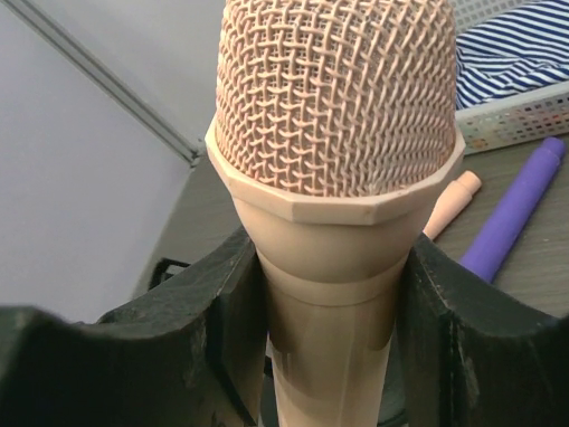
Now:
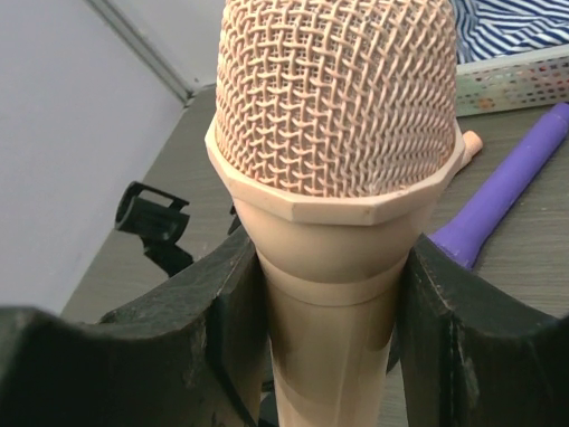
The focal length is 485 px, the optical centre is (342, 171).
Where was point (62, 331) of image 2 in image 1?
on the gripper
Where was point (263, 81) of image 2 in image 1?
moved
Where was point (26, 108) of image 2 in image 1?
[41, 186]
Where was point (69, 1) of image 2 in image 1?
[74, 80]
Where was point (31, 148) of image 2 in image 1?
[48, 223]
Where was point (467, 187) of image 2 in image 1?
[471, 224]
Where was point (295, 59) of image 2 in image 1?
moved
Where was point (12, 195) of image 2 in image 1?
[33, 271]
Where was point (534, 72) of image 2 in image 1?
[521, 112]
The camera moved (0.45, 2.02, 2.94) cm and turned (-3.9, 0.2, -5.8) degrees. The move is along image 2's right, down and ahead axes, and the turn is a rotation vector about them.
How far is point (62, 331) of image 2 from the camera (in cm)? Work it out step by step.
Match in image 1: it moves with the camera, so can't triangulate
Depth by eye ≈ 3.8 cm
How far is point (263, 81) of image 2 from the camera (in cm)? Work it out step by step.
Match in image 1: it moved, so can't triangulate
Depth by eye ≈ 8.0 cm
